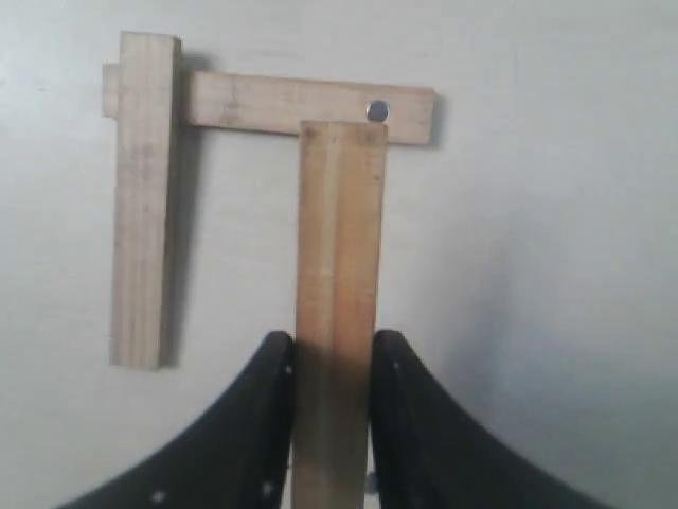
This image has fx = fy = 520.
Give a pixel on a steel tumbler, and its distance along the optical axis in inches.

I'd need a view that shows the steel tumbler, and this one doesn't.

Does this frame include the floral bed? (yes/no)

No

